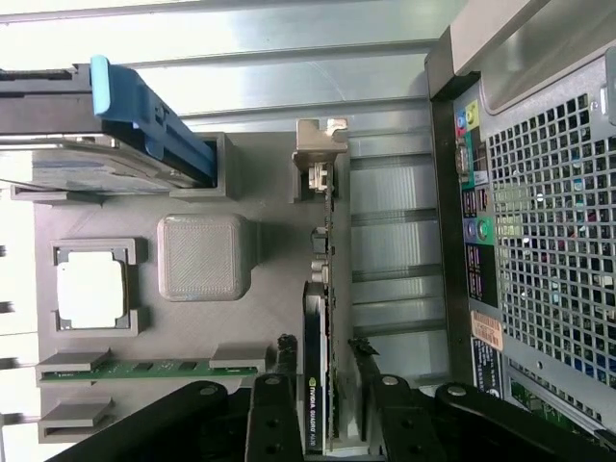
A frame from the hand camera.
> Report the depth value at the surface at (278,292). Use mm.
The surface at (278,292) sits about 265 millimeters away.
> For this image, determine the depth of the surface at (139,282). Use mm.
Its depth is about 262 millimeters.
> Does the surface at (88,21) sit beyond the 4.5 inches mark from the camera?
yes
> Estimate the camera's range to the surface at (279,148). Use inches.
Roughly 10 inches from the viewpoint.
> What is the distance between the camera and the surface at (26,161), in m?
Approximately 0.14 meters.
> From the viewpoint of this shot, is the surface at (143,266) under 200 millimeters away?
no
